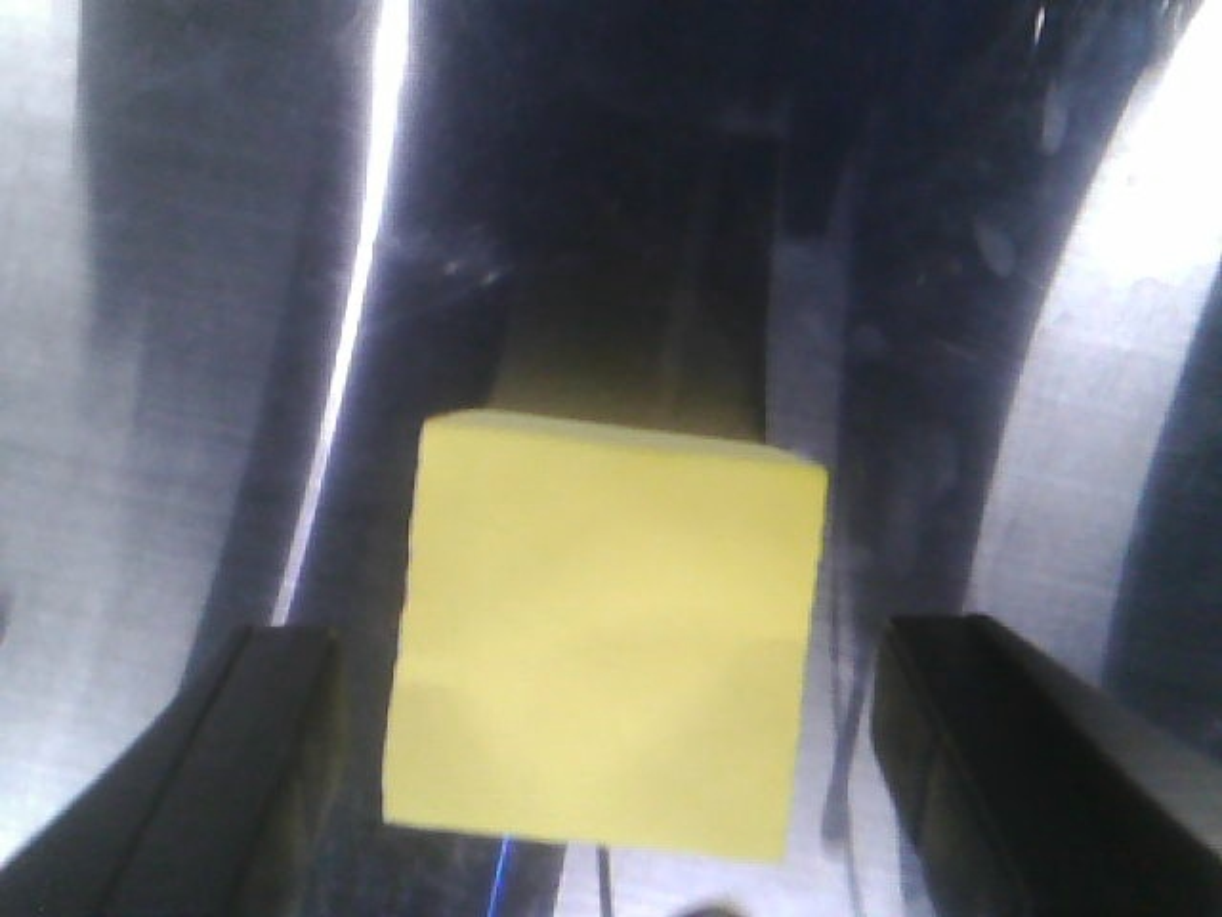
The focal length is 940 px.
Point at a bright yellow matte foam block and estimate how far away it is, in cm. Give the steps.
Position in the image: (613, 581)
Opposite edges: (405, 612), (803, 659)
Span in pixels = sqrt((803 - 405)^2 + (659 - 612)^2) = 401 px
Real span ≈ 5.8 cm
Distance = focal length * real span / span in pixels = 940 * 5.8 / 401 = 13.6 cm
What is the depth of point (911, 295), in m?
0.19
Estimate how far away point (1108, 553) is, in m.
0.20
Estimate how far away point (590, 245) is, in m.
0.19
